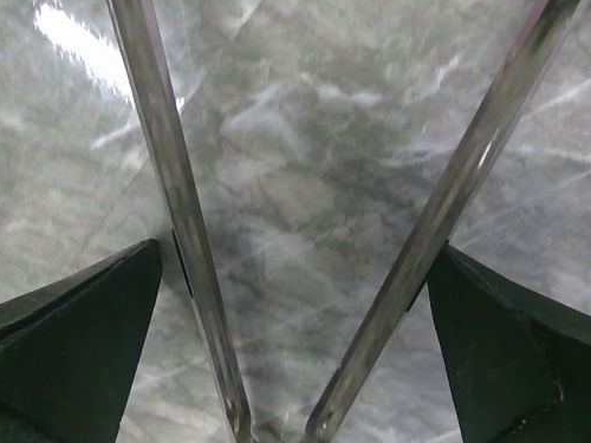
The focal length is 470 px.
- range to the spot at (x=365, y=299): 15.8 cm
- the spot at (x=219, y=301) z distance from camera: 16.0 cm
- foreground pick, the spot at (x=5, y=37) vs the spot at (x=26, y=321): the spot at (x=26, y=321)
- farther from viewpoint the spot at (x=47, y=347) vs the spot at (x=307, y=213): the spot at (x=307, y=213)
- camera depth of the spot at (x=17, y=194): 14.8 cm
